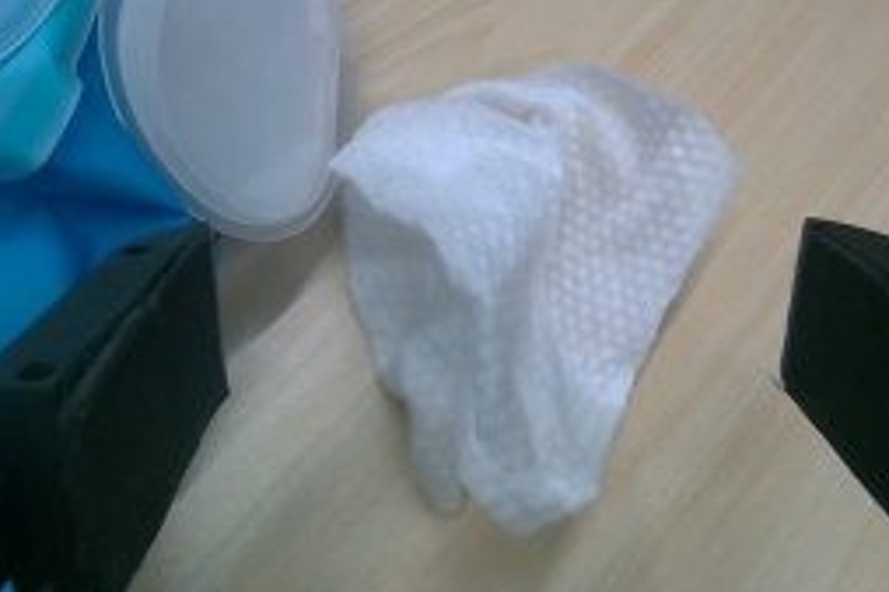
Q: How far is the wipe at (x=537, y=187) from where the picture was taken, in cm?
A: I'd estimate 15.3 cm.
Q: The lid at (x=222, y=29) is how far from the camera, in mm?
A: 153 mm from the camera.
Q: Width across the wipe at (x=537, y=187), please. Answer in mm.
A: 73 mm wide.
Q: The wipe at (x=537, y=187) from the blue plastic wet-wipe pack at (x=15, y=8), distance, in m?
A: I get 0.096 m.
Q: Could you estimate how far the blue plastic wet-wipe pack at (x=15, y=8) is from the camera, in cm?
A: Approximately 11.2 cm.
